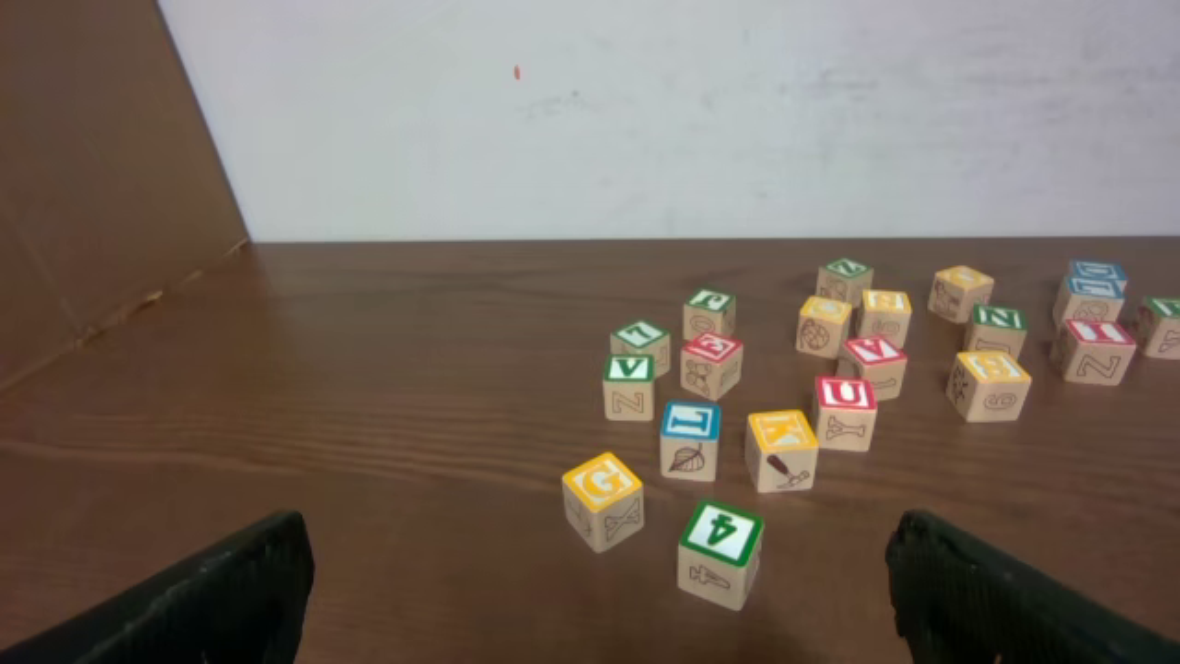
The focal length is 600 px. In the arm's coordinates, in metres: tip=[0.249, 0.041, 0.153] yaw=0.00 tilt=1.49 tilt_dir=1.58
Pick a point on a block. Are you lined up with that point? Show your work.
Block: at (719, 556)
Spot straight below the gripper: below the image
Gap right in the image ≈ 0.046 m
Gap up in the image ≈ 0.102 m
Image right, in the arm's axes = (cos(yaw), sin(yaw)) = (cos(0.00), sin(0.00)) = (1.000, 0.000)
Image up, in the arm's axes = (-sin(yaw), cos(yaw)) = (0.000, 1.000)
Move = gap right * image right + gap up * image up = 0.046 * (1.000, 0.000) + 0.102 * (0.000, 1.000) = (0.046, 0.102) m
New position = tip + move = (0.249, 0.041) + (0.046, 0.102) = (0.295, 0.143) m
Distance to move = sqrt(0.046^2 + 0.102^2) = 0.112 m
Lined up (within 0.02 m)? 0.112 >= 0.02, so no
